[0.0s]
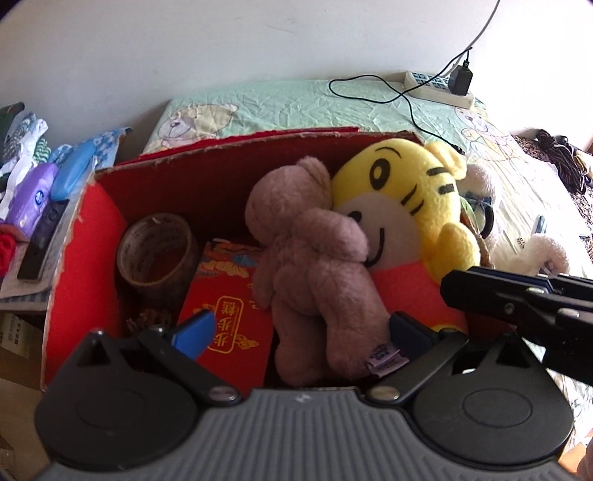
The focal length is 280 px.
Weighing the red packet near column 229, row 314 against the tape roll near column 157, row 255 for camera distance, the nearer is the red packet.
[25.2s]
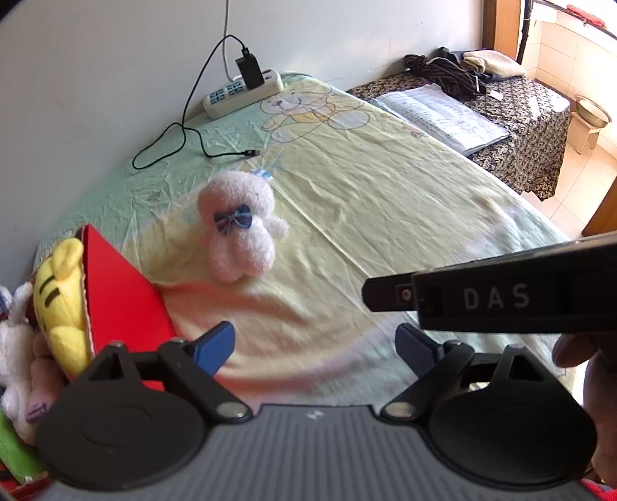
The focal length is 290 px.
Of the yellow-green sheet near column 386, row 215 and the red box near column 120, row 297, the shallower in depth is the red box.
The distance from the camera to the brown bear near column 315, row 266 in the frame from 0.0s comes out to 159 millimeters.
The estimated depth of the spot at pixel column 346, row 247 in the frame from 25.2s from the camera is 286 millimeters.
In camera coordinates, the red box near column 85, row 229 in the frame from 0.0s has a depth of 171 millimeters.
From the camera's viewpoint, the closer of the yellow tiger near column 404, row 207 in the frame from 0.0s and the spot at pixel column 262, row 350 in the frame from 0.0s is the yellow tiger near column 404, row 207 in the frame from 0.0s.
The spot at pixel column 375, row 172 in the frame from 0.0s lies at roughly 171 millimeters from the camera.
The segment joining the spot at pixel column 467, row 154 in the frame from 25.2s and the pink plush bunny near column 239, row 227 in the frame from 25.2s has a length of 479 millimeters.
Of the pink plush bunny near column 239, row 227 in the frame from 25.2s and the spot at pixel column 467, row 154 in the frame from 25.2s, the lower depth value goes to the pink plush bunny near column 239, row 227 in the frame from 25.2s.
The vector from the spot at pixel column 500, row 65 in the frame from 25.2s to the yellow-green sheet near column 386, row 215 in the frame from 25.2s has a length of 948 millimeters.
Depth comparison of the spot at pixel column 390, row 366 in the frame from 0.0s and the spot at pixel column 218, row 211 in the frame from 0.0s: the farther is the spot at pixel column 218, row 211 in the frame from 0.0s.
